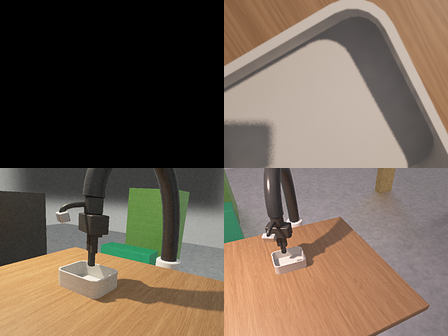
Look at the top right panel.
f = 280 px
**Question:** Find the distance between the tray located at x=301, y=138 and the camera. Give it in centimeters. No need to be exact.
**Answer:** 18 cm

**Question:** Find the distance between point x=291, y=128 and the camera. Give it in centimeters. No need to be exact.
**Answer:** 18 cm

**Question:** Find the distance between point x=229, y=145 and the camera. Give it in centimeters. No need to be exact.
**Answer:** 18 cm

**Question:** Find the distance between point x=334, y=59 and the camera. Give it in centimeters. No need to be exact.
**Answer:** 17 cm

**Question:** Find the distance between point x=393, y=7 and the camera. Give it in centimeters. No need to be exact.
**Answer:** 16 cm

